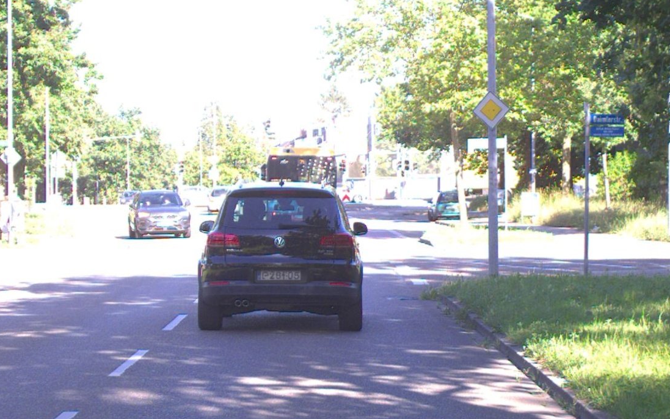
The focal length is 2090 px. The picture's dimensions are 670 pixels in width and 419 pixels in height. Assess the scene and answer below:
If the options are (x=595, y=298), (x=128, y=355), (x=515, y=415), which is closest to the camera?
(x=515, y=415)

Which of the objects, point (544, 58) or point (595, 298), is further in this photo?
point (544, 58)

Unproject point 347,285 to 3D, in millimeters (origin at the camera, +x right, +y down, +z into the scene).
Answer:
(134, 787, 21938)

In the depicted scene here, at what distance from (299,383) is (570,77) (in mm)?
46308

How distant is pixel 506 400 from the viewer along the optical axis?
1581 cm

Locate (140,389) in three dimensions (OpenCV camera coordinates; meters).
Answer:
(-1.54, 1.41, 16.49)

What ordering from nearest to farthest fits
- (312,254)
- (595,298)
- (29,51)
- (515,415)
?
(515,415) < (312,254) < (595,298) < (29,51)

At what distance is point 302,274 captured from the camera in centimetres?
2227

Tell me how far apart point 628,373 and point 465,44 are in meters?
45.4

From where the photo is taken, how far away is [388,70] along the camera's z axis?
61208 millimetres

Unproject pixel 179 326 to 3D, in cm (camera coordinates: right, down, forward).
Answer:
(-176, 133, 2382)

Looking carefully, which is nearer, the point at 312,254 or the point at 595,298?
the point at 312,254

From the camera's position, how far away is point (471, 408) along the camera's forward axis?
15.1 m

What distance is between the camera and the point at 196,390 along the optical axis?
54.0 feet

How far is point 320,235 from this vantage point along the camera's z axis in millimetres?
22236

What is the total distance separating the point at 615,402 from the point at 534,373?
3985 mm

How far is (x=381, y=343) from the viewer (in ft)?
71.1

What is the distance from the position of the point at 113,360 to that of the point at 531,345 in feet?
13.4

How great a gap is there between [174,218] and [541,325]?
47.7 meters

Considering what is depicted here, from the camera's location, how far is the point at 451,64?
2378 inches

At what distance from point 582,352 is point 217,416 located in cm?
416

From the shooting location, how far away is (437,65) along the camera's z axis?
6364 cm

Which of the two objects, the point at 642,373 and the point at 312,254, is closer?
the point at 642,373
